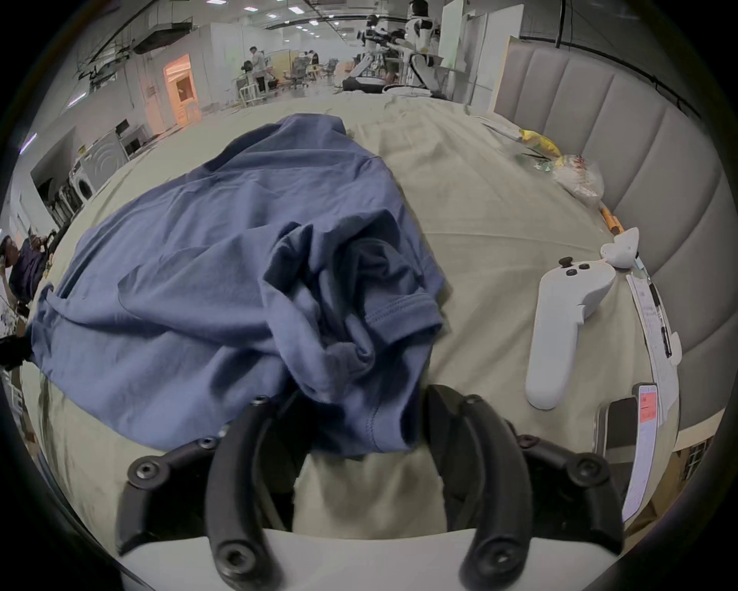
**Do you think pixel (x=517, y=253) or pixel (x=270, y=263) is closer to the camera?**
pixel (x=270, y=263)

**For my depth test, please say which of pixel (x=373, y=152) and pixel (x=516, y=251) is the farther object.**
pixel (x=373, y=152)

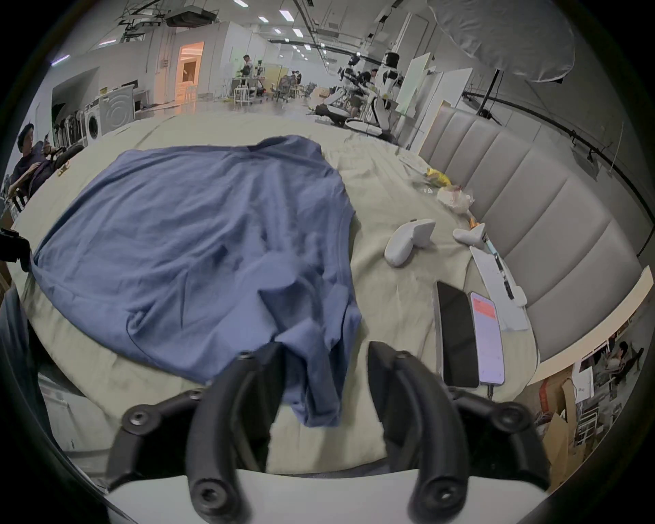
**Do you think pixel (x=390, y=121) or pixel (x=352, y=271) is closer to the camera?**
pixel (x=352, y=271)

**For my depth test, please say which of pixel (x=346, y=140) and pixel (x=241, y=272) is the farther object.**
pixel (x=346, y=140)

